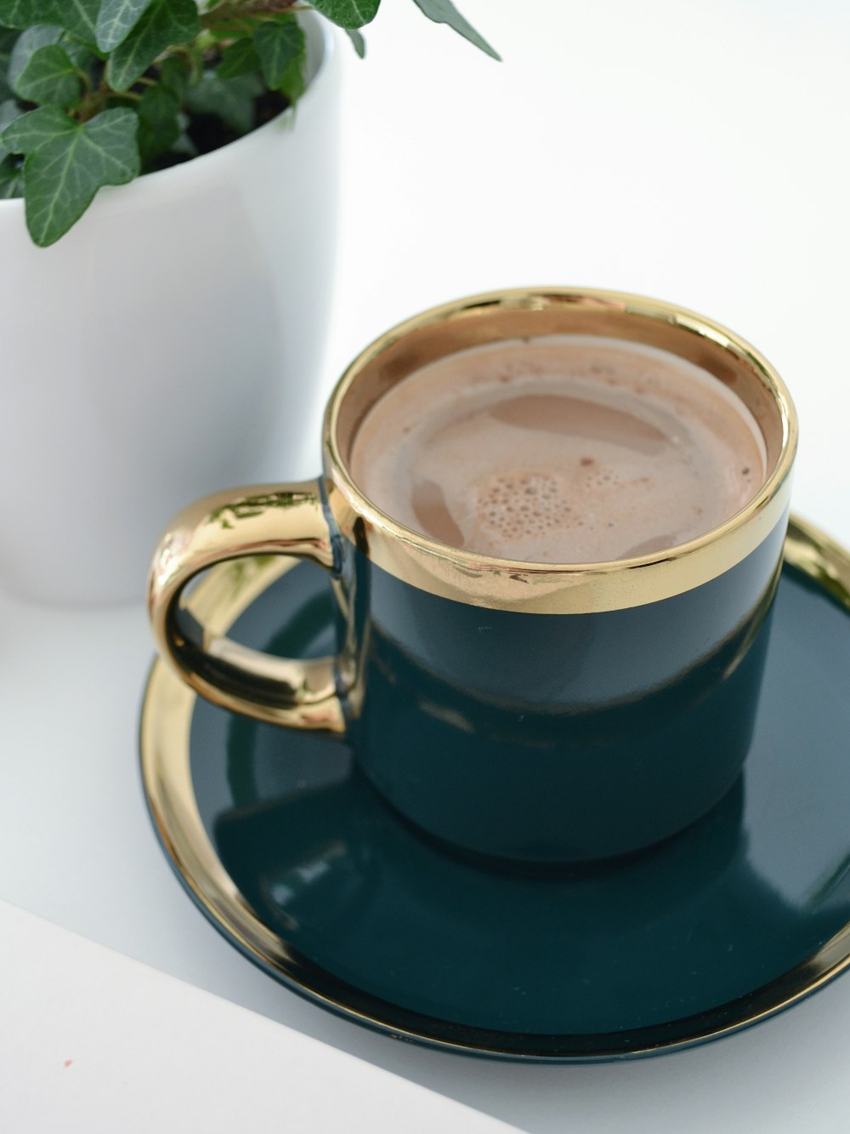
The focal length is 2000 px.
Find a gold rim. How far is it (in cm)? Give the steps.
Position in the image: (558, 578)
Edge pixels: (326, 462), (796, 441)
Size in the image = √((796 - 326)² + (462 - 441)²) = 470 px
True size ≈ 7.8 cm
Depth = focal length × true size / size in the image = 2000 × 7.8 / 470 = 33.2 cm
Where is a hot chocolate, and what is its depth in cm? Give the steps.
Position in the image: (559, 452)
Edge pixels: (355, 452), (763, 452)
Size in the image = 763 - 355 = 408 px
True size ≈ 7.5 cm
Depth = focal length × true size / size in the image = 2000 × 7.5 / 408 = 36.8 cm
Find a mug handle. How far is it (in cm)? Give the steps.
Position in the image: (223, 654)
Edge pixels: (227, 491), (263, 720)
Size in the image = √((263 - 227)² + (720 - 491)²) = 232 px
True size ≈ 4.0 cm
Depth = focal length × true size / size in the image = 2000 × 4.0 / 232 = 34.5 cm
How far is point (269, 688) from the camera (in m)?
0.366
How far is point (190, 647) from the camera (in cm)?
36.2
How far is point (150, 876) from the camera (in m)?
0.371
